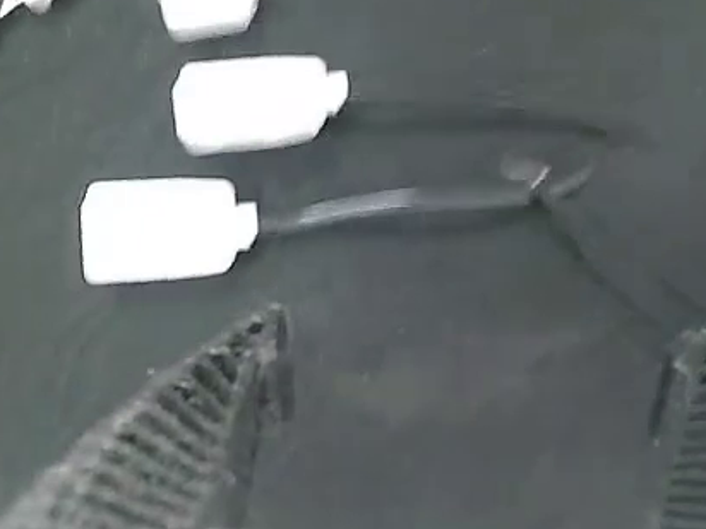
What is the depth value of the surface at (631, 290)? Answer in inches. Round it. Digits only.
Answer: 12
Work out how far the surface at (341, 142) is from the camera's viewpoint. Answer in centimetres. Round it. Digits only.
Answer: 29
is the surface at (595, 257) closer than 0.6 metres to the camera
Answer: Yes
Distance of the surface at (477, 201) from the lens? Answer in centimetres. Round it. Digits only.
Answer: 29
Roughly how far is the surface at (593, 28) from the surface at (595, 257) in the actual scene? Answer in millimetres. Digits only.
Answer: 88
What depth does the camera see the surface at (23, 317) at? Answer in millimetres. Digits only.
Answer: 280
